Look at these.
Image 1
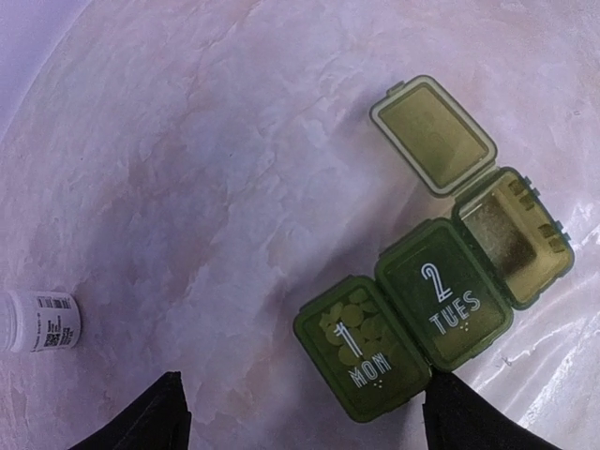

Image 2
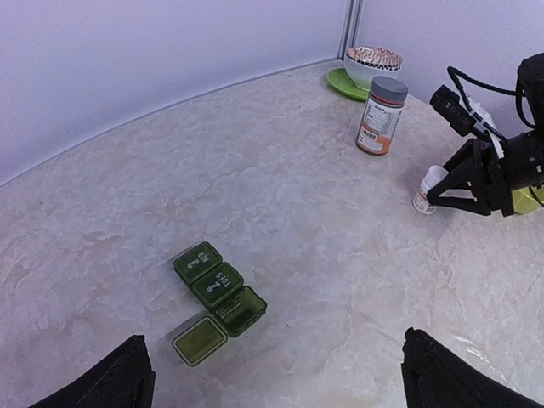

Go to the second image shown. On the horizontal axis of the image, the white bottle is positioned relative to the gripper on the right.
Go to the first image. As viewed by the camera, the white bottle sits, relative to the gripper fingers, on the left.
